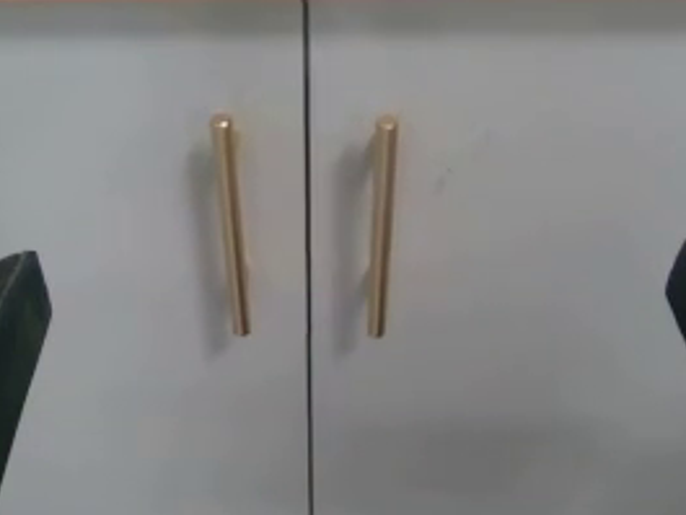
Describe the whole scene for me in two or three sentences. The camera is facing a pair of pale grey or white cabinet fronts with a dark gap between them. Each front has a gold-coloured bar handle near the gap, casting a soft shadow to its left. Dark gripper fingers poke in at the left and right edges of the view.
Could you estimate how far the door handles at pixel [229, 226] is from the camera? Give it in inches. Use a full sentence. The scene depth at the door handles at pixel [229, 226] is 16.1 inches.
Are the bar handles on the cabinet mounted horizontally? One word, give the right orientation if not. Vertically
